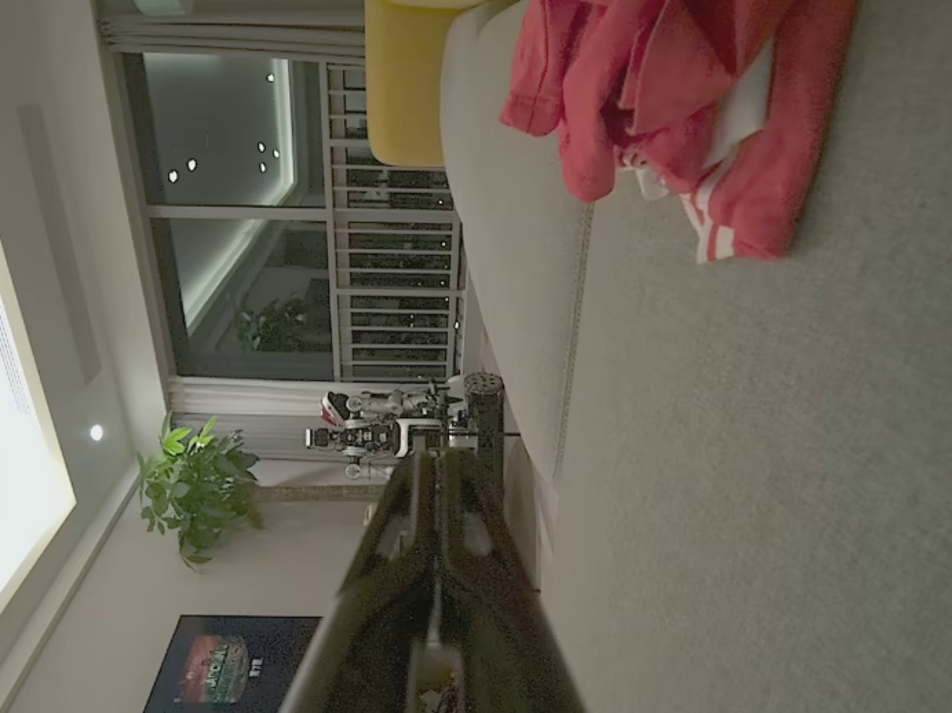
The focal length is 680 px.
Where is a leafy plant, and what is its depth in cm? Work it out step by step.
Pixel: (197, 479)
Endpoints: (147, 522), (251, 454)
Span in pixels = √((251 − 147)² + (522 − 454)²) = 124 px
Real span ≈ 68.4 cm
Depth = focal length × real span ÷ span in pixels = 680 × 68.4 ÷ 124 = 375.1 cm
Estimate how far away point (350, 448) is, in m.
3.43
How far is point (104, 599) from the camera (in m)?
3.48
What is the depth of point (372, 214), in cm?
419.6
